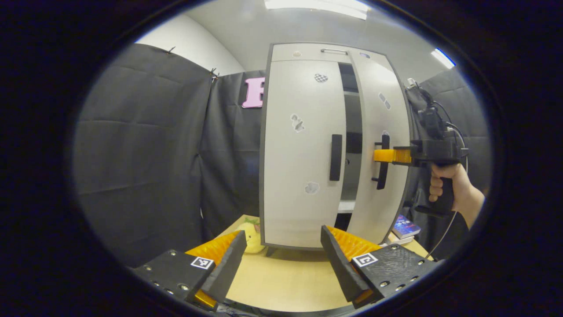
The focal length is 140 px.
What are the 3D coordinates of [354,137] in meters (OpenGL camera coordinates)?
(0.392, 0.143, -0.669)

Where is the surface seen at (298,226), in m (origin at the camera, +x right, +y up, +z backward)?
(0.061, -0.262, -0.450)

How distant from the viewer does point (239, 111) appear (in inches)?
37.47

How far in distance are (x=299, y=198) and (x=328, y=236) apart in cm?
32.9

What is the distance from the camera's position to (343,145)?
1.303 feet

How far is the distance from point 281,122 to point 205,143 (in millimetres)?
774

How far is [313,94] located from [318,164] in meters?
0.260

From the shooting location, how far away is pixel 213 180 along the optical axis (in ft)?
3.116

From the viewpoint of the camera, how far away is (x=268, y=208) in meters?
0.464

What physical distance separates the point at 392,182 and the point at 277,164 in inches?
15.96

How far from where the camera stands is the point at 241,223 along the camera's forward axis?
84.3cm

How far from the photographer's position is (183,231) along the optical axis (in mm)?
679

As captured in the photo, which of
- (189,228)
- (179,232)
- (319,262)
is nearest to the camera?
(319,262)

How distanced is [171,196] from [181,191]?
85 mm

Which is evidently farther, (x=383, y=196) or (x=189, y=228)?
(x=189, y=228)

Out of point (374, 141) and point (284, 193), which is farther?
point (284, 193)

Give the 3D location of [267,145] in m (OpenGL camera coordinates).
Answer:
(-0.044, 0.057, -0.447)

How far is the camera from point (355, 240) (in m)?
0.098

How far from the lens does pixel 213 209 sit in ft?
3.080

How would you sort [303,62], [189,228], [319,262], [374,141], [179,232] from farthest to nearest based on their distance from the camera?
[189,228] > [179,232] > [319,262] > [303,62] > [374,141]

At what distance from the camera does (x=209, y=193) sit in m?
0.936

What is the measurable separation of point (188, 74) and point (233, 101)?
51.3cm

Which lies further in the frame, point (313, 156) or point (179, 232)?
point (179, 232)
